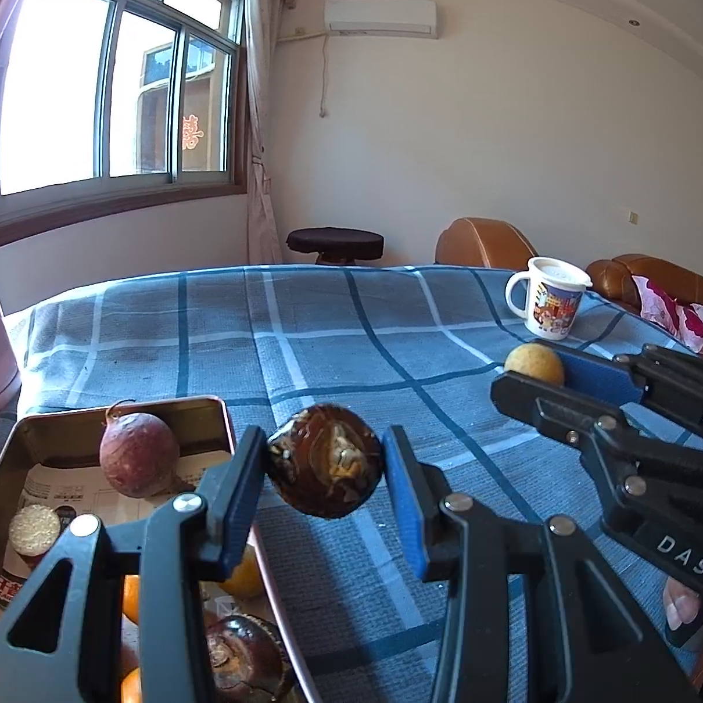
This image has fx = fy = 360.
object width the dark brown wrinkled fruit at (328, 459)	37 mm.
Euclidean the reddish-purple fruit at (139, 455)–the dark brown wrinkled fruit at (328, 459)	120 mm.
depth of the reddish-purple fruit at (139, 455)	166 mm.
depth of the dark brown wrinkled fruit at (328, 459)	104 mm.
